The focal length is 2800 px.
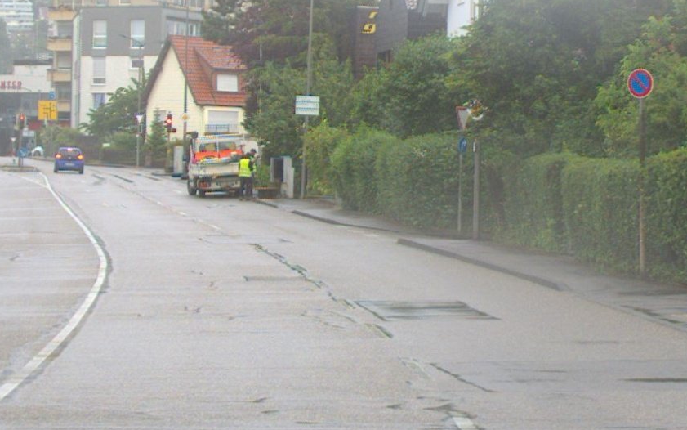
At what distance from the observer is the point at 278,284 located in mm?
38260

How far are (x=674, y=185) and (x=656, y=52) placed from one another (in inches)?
287

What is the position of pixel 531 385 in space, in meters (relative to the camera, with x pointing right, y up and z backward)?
(1.40, -1.27, -20.94)

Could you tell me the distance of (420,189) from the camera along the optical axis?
73.8 m

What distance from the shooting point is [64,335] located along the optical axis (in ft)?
89.8

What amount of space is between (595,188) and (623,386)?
2704 cm

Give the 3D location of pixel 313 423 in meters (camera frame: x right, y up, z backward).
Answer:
(-0.20, -1.35, -18.15)

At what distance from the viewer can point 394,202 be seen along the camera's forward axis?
7911 cm

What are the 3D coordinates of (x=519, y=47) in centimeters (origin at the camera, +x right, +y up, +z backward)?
(357, 335, -5662)

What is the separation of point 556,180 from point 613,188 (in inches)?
303

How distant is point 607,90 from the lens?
55711 mm

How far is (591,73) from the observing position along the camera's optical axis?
55.9 meters

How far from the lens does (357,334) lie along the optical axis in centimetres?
2753

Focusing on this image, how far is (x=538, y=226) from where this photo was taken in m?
57.9

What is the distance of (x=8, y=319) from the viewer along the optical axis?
30.4 metres
